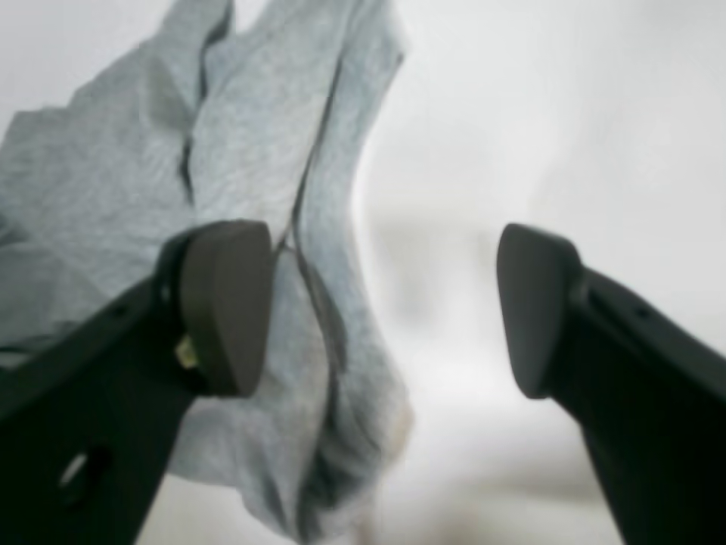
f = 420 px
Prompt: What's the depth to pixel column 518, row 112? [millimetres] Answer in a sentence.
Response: The distance between the lens and pixel column 518, row 112 is 153 mm.

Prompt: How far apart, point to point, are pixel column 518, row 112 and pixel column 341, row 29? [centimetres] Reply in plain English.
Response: Straight-line distance, pixel column 518, row 112 to pixel column 341, row 29: 8.5 cm.

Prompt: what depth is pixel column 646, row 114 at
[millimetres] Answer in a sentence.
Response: Pixel column 646, row 114 has a depth from the camera of 135 mm.

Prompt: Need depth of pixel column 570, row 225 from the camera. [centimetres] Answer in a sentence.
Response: The distance from the camera to pixel column 570, row 225 is 14.6 cm.

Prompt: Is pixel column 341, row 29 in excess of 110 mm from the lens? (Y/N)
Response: Y.

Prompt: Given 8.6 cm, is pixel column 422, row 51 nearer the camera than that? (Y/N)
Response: N.

